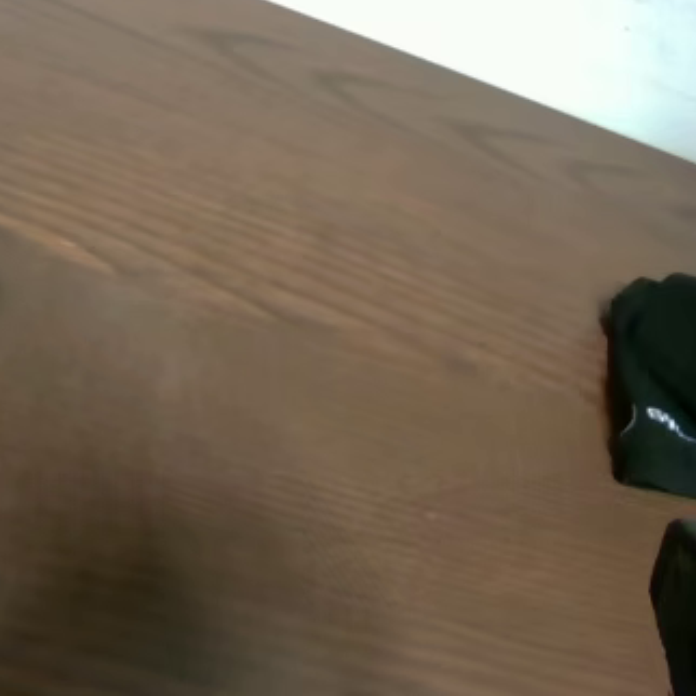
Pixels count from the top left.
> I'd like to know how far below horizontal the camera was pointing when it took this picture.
43 deg
